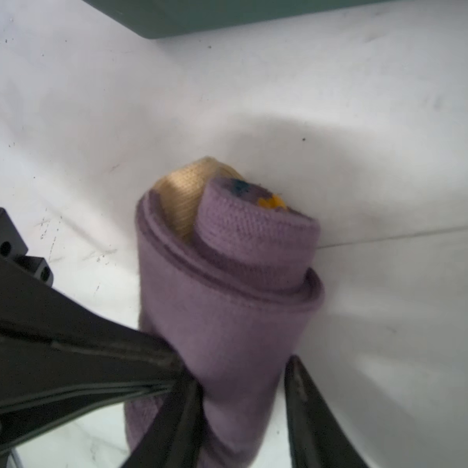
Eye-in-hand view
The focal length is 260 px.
* **EE-frame vertical error the purple fabric at [233, 293]:** 1.6 inches up
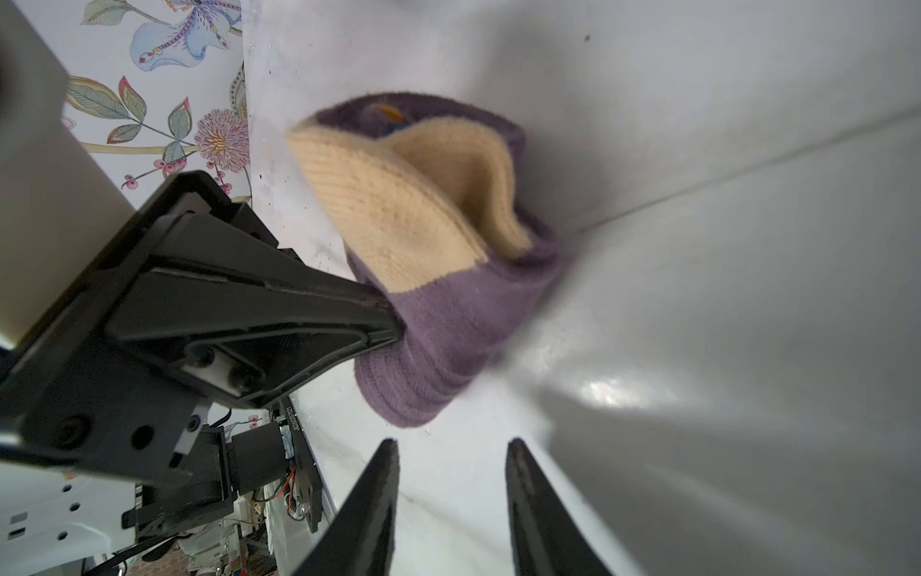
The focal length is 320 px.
* **EE-frame vertical error the purple fabric at [462, 315]:** 1.5 inches up
